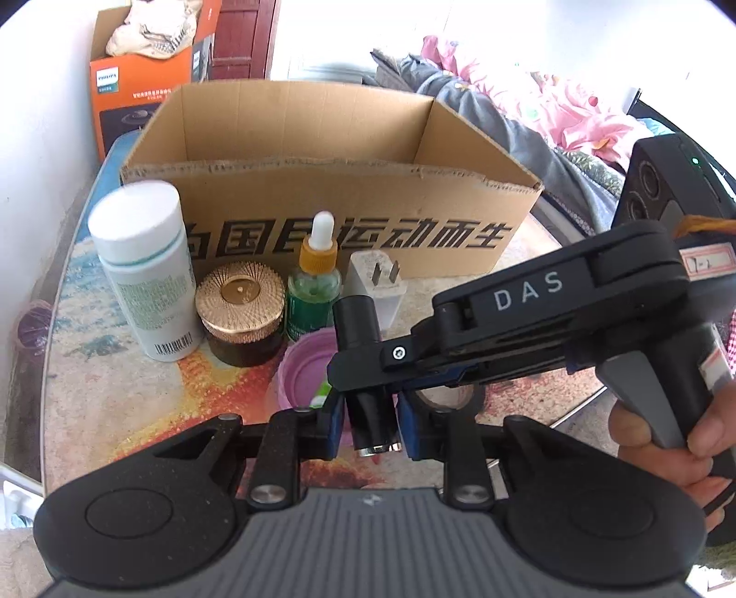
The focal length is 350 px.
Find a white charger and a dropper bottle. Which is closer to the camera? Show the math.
White charger: pixel (374, 277), depth ≈ 22.1 cm
Dropper bottle: pixel (315, 283), depth ≈ 19.7 cm
Comparison: 19.7 < 22.1
Closer: dropper bottle
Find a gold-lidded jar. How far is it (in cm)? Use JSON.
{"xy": [238, 300], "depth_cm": 19.3}
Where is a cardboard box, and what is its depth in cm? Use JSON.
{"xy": [412, 183], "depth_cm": 21.5}
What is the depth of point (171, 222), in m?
0.14
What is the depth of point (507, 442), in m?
0.09
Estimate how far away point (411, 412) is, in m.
0.11
